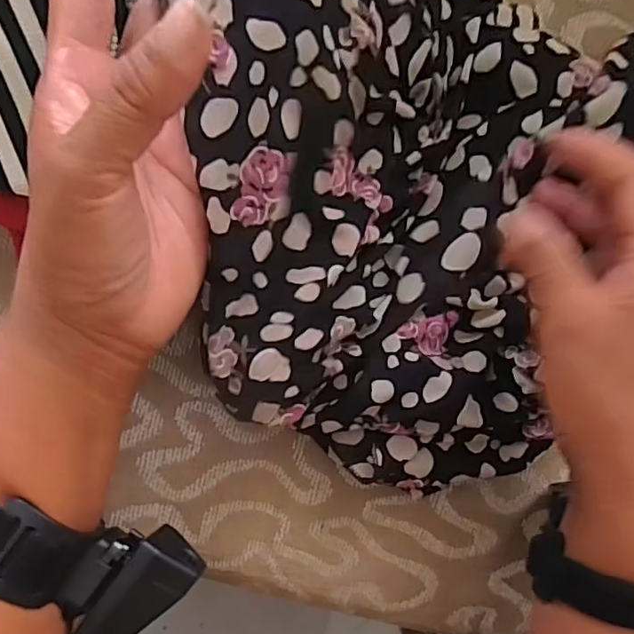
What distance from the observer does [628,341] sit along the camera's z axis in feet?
0.765

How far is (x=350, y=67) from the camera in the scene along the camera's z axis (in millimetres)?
280

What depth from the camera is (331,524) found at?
0.320 meters

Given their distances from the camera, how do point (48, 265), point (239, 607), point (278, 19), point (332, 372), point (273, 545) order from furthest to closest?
point (239, 607) > point (273, 545) > point (332, 372) > point (278, 19) > point (48, 265)

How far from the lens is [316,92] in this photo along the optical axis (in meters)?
0.261

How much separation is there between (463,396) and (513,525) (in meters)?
0.111

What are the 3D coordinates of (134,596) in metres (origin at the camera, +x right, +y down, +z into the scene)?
(-0.080, 0.123, 0.222)

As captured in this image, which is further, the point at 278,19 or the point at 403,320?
the point at 403,320

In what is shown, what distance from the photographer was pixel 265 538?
0.317m

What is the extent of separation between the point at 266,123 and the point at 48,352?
124mm

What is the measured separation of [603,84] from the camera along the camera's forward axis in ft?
1.061

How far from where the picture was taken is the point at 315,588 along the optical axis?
1.054 feet

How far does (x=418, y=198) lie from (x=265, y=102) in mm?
116

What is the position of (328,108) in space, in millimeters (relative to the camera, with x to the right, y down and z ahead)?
(4, -80, 267)

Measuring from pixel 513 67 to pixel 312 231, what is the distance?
145mm

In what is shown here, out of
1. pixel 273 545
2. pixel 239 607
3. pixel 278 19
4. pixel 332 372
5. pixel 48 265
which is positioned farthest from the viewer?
pixel 239 607

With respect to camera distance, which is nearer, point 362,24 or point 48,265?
point 48,265

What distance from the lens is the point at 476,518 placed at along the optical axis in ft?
1.096

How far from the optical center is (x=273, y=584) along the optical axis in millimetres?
321

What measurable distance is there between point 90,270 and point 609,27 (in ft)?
1.183

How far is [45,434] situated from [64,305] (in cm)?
5.0

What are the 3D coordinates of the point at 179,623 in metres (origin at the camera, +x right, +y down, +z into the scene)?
(-0.188, 0.419, 0.682)
